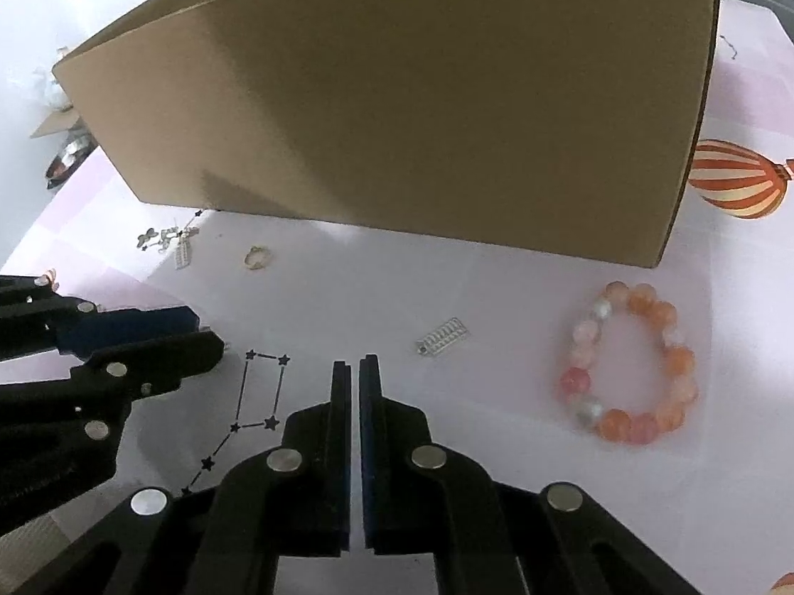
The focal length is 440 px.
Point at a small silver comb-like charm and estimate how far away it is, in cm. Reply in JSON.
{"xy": [441, 337], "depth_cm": 15.5}
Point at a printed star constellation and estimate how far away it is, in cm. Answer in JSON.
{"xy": [258, 408], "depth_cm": 15.7}
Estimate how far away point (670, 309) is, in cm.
12.9
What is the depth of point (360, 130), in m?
0.152
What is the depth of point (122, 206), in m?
0.292
